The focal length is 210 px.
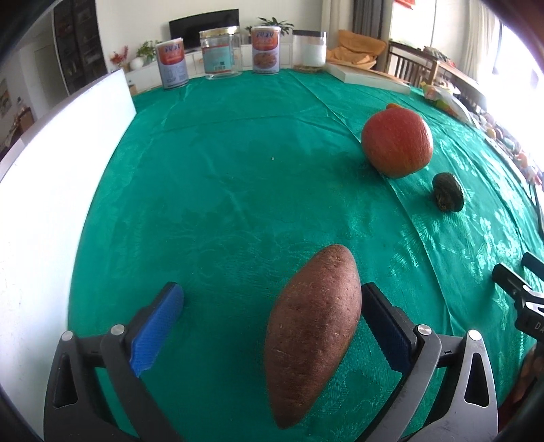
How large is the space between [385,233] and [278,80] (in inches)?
14.64

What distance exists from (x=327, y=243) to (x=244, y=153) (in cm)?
11.5

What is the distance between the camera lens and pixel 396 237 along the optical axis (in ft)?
0.44

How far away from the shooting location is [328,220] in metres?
0.14

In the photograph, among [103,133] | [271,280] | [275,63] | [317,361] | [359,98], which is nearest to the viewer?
[317,361]

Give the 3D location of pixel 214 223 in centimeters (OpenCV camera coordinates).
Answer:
(-3.9, -0.1, 14.2)

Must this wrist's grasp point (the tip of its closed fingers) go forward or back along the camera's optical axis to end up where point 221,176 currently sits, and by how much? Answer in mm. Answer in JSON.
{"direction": "forward", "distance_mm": 40}

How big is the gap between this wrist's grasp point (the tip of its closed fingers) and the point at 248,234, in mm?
32

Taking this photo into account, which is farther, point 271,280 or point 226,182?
point 226,182

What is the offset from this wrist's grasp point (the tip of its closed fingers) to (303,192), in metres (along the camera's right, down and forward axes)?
(0.026, -0.060, 0.028)

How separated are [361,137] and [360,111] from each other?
14.9 centimetres

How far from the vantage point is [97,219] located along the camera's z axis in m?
0.15

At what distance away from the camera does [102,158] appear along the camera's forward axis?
0.18 m

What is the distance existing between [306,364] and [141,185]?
19.2cm

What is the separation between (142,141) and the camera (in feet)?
0.72

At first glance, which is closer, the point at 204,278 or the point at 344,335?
the point at 344,335

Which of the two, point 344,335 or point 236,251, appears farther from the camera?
point 236,251

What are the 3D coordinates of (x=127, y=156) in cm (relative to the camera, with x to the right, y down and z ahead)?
(-17.1, -8.3, 20.1)

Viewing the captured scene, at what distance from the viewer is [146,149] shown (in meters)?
0.21

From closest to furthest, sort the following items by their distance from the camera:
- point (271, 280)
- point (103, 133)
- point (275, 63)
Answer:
point (271, 280) → point (103, 133) → point (275, 63)

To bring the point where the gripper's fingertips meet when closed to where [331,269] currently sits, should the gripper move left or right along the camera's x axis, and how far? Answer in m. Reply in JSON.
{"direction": "right", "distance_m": 0.027}

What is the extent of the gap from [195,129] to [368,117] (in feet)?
0.78

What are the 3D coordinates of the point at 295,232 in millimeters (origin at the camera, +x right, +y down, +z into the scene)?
(17, 4, 137)

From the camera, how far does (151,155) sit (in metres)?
0.20

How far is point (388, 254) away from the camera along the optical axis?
126 millimetres

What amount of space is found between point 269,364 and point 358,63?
199.2cm

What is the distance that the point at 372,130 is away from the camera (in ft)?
0.48
